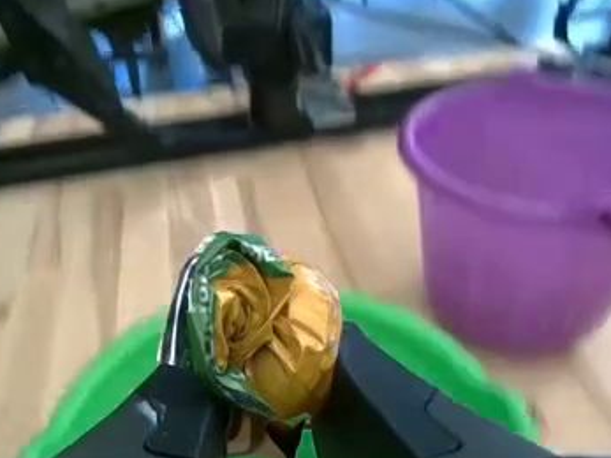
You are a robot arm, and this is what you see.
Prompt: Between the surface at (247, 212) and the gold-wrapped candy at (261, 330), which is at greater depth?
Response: The surface at (247, 212)

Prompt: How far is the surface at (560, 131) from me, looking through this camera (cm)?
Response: 42 cm

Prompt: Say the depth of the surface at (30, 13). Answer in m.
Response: 0.23 m

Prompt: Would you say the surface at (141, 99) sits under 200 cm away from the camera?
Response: Yep

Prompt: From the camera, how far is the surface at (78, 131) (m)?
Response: 0.67 m

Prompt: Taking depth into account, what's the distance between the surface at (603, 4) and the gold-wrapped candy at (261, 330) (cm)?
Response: 378 cm

